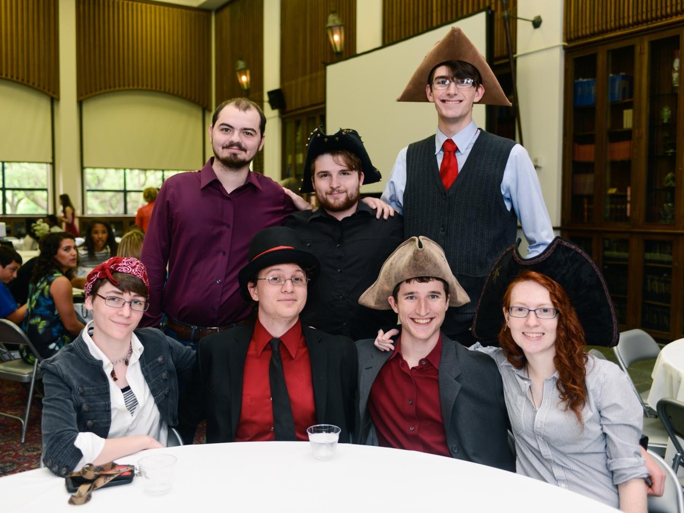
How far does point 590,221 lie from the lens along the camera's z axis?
6497 mm

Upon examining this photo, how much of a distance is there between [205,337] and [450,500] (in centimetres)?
110

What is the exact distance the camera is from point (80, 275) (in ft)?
18.8

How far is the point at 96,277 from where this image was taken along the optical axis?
199 centimetres

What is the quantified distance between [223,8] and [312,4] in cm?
363

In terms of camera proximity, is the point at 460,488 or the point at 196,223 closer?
the point at 460,488

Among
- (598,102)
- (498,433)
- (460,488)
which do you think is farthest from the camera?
(598,102)

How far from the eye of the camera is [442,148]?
2516 mm

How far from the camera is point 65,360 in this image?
73.6 inches

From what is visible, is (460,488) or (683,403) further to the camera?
(683,403)

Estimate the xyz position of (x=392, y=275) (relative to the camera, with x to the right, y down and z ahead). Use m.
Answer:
(0.17, 0.06, 2.08)

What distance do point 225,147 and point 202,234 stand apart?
1.17 ft

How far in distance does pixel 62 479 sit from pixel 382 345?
3.39 ft

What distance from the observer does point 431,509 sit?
1299 millimetres

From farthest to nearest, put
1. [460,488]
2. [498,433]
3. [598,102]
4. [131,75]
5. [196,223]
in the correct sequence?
[131,75] > [598,102] > [196,223] > [498,433] > [460,488]

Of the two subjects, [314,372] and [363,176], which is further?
[363,176]

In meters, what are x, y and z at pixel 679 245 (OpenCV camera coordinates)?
(3.10, -0.10, 5.79)

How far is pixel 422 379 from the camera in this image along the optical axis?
2046mm

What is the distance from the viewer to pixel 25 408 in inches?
182

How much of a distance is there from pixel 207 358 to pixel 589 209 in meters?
5.40

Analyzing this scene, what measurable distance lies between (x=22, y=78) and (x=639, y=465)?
12822 millimetres

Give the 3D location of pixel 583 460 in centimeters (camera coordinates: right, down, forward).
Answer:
(68, 57, 177)

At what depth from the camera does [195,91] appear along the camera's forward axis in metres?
13.5
